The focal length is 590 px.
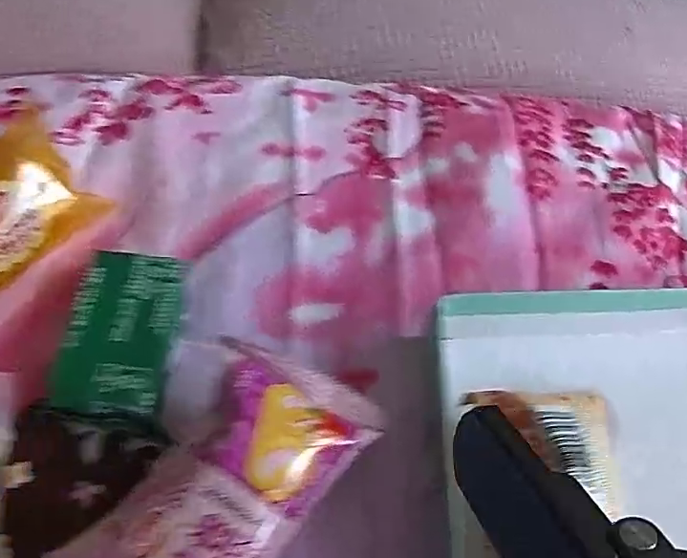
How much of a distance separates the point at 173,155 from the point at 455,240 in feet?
0.473

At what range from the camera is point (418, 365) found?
0.235 metres

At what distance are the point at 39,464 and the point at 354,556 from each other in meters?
0.121

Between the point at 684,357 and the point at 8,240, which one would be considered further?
the point at 684,357

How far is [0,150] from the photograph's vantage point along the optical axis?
0.705ft

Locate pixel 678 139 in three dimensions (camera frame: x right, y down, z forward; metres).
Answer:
(0.234, -0.088, 0.346)

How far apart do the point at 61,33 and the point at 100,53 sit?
0.134 feet

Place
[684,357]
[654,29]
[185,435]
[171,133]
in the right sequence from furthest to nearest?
[654,29] → [171,133] → [684,357] → [185,435]

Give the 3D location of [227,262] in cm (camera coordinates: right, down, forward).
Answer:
(-5.0, -0.7, 25.1)

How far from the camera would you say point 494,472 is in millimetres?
99

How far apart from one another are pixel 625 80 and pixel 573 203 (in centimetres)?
15.7

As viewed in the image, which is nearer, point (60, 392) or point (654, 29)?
point (60, 392)

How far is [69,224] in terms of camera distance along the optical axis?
0.236 metres

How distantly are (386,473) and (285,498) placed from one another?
0.167ft

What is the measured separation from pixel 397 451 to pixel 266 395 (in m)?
0.062

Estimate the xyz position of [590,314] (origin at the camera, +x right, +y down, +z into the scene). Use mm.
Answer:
(108, 16, 239)

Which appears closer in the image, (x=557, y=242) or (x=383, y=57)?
(x=557, y=242)

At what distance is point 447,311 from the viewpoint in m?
0.222

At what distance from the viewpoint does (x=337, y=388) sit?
0.203m

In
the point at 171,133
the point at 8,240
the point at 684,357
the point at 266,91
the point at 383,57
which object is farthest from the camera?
the point at 383,57

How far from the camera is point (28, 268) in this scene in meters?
0.231

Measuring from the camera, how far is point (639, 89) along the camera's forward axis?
377 mm

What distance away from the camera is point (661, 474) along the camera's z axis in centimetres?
21.6
